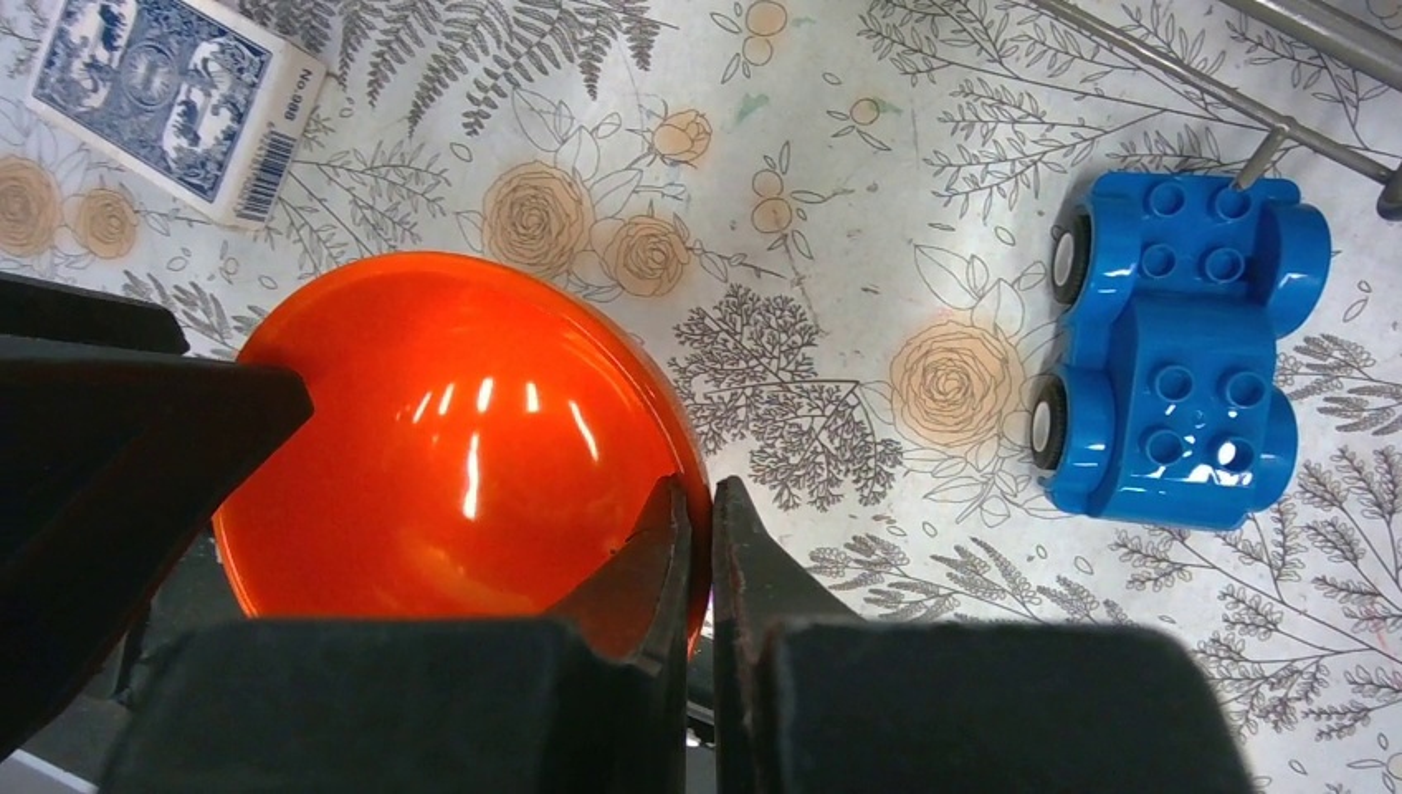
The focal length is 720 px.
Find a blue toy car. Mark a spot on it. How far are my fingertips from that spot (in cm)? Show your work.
Where the fingertips would meet: pixel (703, 493), depth ≈ 14.9 cm
Blue toy car: pixel (1189, 263), depth ≈ 19.1 cm
Forward = object depth - fingertip depth = 19.1 - 14.9 = 4.2 cm
Right of the fingertips ≈ 13.1 cm
Down from the fingertips ≈ -5.6 cm
Distance = sqrt(forward^2 + right^2 + down^2) = sqrt(4.2^2 + 13.1^2 + (-5.6)^2) = 14.9 cm
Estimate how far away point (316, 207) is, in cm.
25.5
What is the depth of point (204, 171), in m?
0.241
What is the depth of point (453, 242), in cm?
24.7
